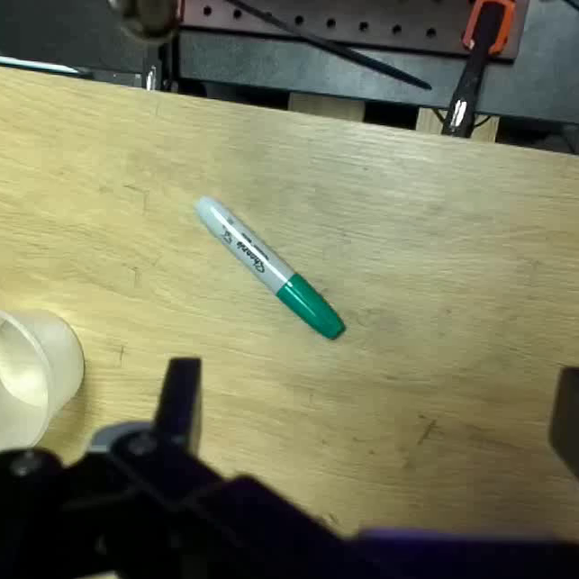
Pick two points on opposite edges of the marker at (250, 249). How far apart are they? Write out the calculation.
True span ≈ 14.0 cm
Edges: (198, 200), (340, 334)
Span in pixels = sqrt((340 - 198)^2 + (334 - 200)^2) = 195 px
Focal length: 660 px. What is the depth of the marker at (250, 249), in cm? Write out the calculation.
Depth = focal length * true span / span in pixels = 660 * 14.0 / 195 = 47.4 cm
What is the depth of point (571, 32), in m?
0.48
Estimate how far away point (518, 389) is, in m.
0.45
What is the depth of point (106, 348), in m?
0.53
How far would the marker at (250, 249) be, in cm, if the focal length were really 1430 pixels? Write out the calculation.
Depth = focal length * true span / span in pixels = 1430 * 14.0 / 195 = 102.7 cm
